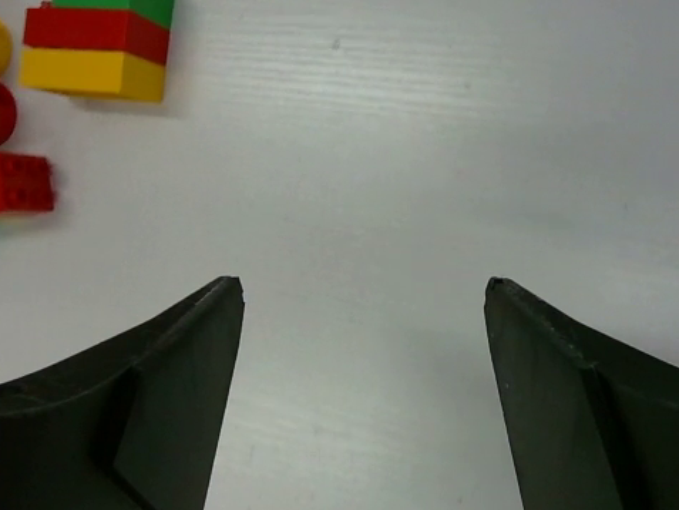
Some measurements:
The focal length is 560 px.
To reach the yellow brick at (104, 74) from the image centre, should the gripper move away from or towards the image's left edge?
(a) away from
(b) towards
b
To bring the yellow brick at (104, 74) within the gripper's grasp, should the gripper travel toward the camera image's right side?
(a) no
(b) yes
a
